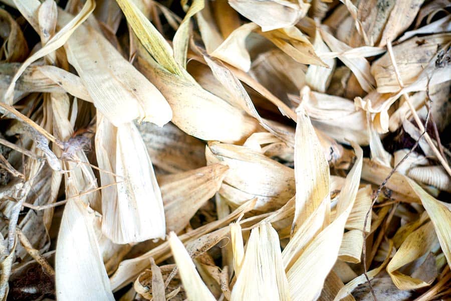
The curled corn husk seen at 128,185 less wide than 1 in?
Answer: nope
